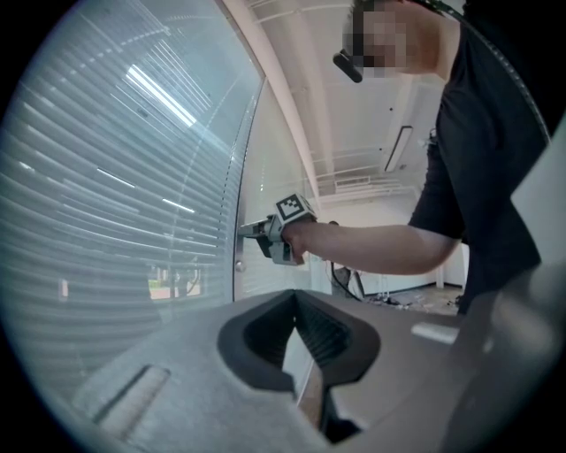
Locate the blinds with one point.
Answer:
(116, 176)

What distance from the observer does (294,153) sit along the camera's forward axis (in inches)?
47.94

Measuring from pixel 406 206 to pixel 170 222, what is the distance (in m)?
4.39

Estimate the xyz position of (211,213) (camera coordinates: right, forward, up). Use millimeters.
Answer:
(-174, 299, 28)

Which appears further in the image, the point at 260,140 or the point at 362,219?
the point at 362,219

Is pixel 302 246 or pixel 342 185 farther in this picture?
pixel 342 185

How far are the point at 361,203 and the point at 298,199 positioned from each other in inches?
146.83

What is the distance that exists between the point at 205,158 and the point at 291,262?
328 mm

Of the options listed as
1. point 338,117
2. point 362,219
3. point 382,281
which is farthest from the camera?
point 362,219

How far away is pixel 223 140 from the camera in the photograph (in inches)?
13.44

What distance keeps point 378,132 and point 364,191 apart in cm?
133.9

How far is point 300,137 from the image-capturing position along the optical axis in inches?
66.42

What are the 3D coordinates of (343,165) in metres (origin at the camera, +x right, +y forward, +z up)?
(1.461, 2.952, 1.454)

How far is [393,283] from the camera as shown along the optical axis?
2.53 m

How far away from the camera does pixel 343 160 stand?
9.142 feet

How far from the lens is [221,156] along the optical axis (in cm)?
33.5

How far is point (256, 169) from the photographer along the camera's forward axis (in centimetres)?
48.4

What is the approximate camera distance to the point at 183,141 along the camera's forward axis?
233 mm
